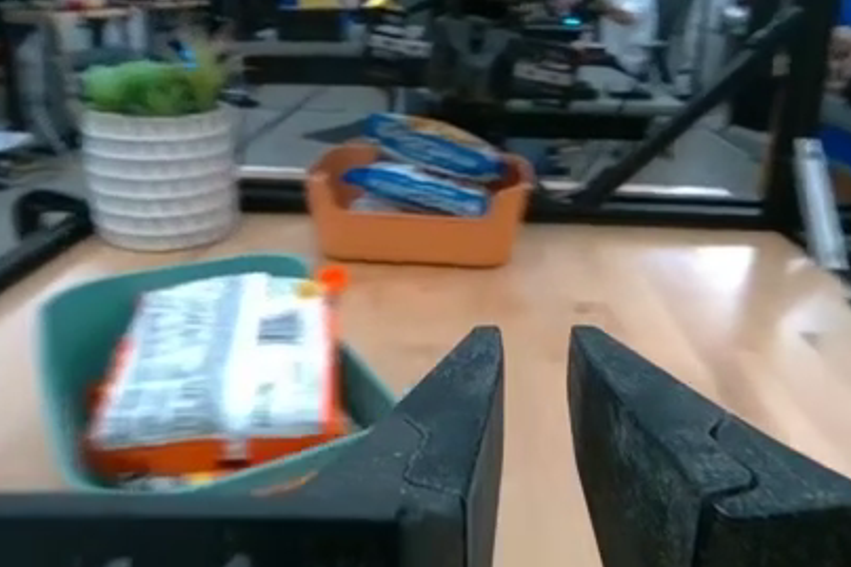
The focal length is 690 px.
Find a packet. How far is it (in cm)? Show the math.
Location: (420, 142)
Edge pixels: (368, 124), (503, 169)
Size in pixels = sqrt((503 - 368)**2 + (169 - 124)**2) = 142 px
Physical size ~ 13.3 cm
Depth = focal length * physical size / size in pixels = 690 * 13.3 / 142 = 64.6 cm
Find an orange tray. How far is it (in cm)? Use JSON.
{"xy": [365, 237], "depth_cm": 62.4}
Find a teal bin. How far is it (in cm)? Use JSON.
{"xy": [87, 313], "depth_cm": 36.7}
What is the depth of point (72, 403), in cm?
34.1
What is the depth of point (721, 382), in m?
0.459
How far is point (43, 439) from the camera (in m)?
0.377
